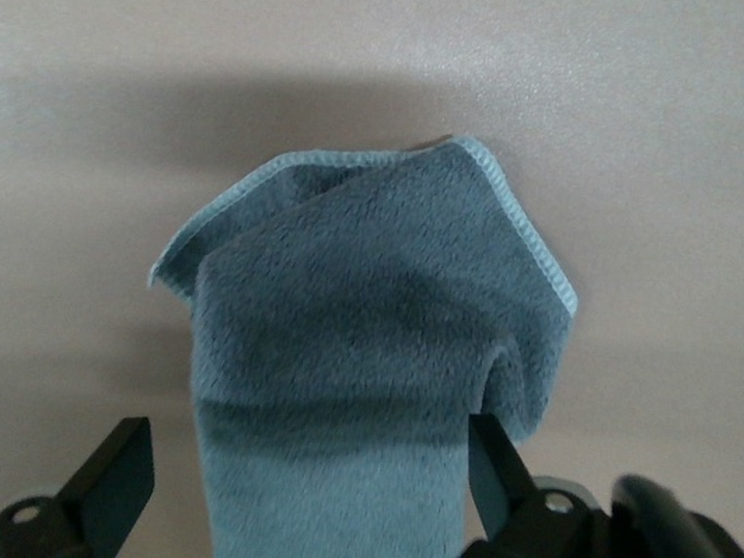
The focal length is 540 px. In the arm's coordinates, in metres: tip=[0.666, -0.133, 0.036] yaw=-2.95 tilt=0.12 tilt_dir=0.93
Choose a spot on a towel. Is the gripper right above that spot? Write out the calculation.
Towel: at (363, 349)
Going straight down, the gripper lands at: (313, 413)
Offset right in the picture ≈ 0.016 m
Offset up in the picture ≈ 0.018 m
Picture right, in the arm's axes = (cos(yaw), sin(yaw)) = (cos(-2.95), sin(-2.95)) = (-0.982, -0.190)
Picture up, in the arm's axes = (-sin(yaw), cos(yaw)) = (0.190, -0.982)
Move = offset right × picture right + offset up × picture up = 0.016 × (-0.982, -0.190) + 0.018 × (0.190, -0.982) = (-0.012, -0.021) m
New position = tip + move = (0.666, -0.133) + (-0.012, -0.021) = (0.654, -0.154) m
Length of the move = √((-0.012)² + (-0.021)²) = 0.024 m
Lined up (within 0.02 m)? 0.024 ≥ 0.02, so no
